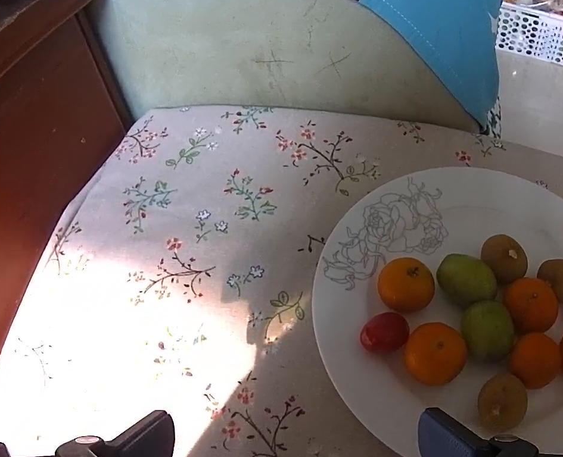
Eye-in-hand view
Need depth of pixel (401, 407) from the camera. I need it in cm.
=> 20.5
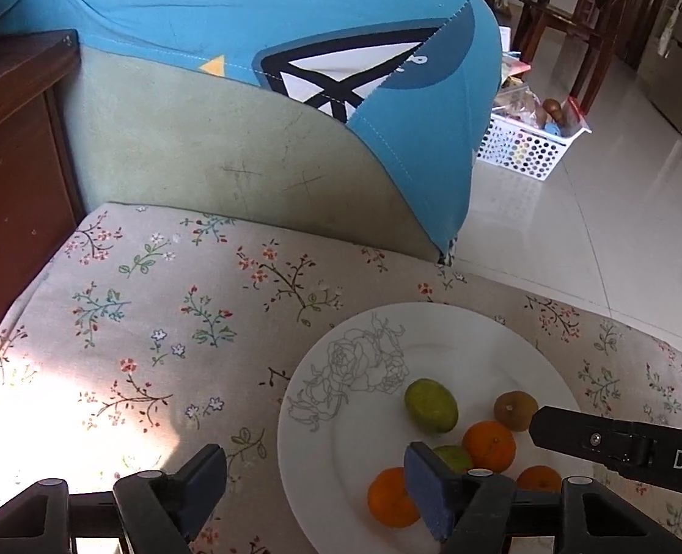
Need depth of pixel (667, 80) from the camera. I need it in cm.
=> 234.5
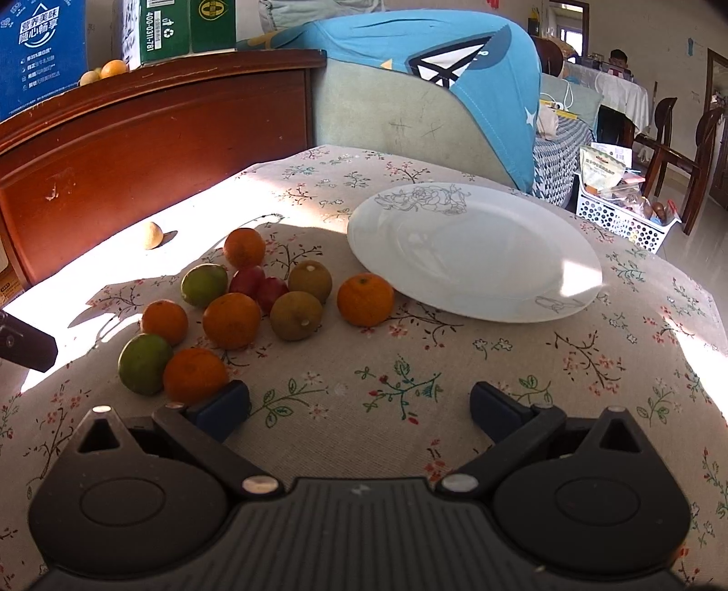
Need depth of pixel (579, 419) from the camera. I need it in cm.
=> 7.9
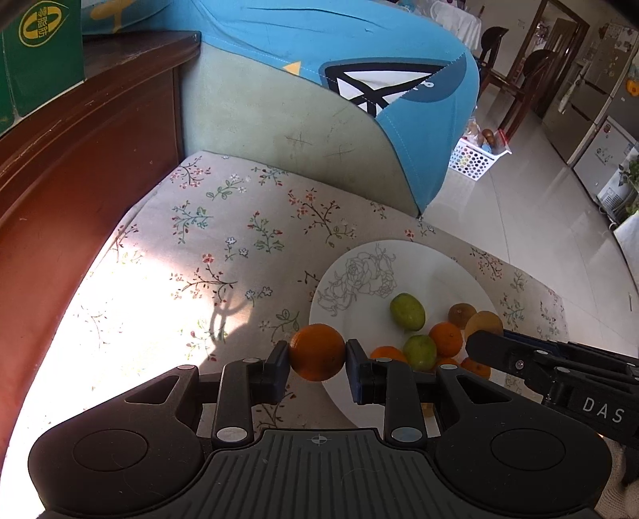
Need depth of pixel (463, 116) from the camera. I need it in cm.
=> 24.8
